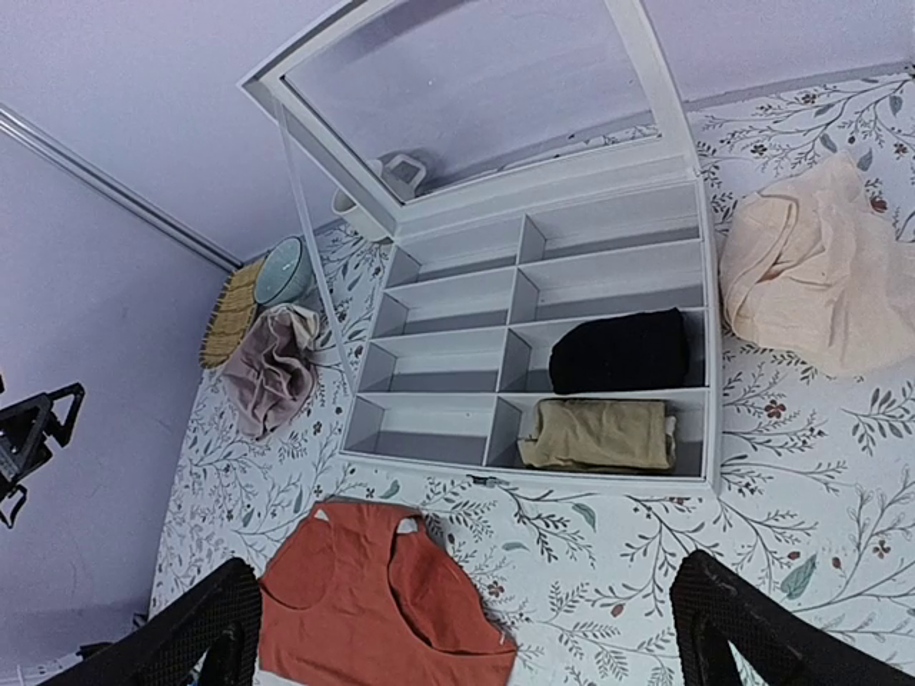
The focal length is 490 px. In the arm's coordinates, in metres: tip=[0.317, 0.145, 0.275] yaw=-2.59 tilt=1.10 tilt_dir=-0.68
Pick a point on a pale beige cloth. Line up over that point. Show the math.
Pale beige cloth: at (818, 275)
Going straight down, the gripper lands at: (681, 583)
Offset right in the image ≈ 0.143 m
Offset up in the image ≈ 0.158 m
Image right, in the arm's axes = (cos(yaw), sin(yaw)) = (cos(-2.59), sin(-2.59)) = (-0.852, -0.524)
Image up, in the arm's axes = (-sin(yaw), cos(yaw)) = (0.524, -0.852)
Move = offset right × image right + offset up × image up = 0.143 × (-0.852, -0.524) + 0.158 × (0.524, -0.852) = (-0.039, -0.210) m
Goal = tip + move = (0.317, 0.145) + (-0.039, -0.210) = (0.278, -0.065) m
Length of the move = √((-0.039)² + (-0.210)²) = 0.214 m
Lined up before the move (within 0.02 m)? 0.214 ≥ 0.02, so no
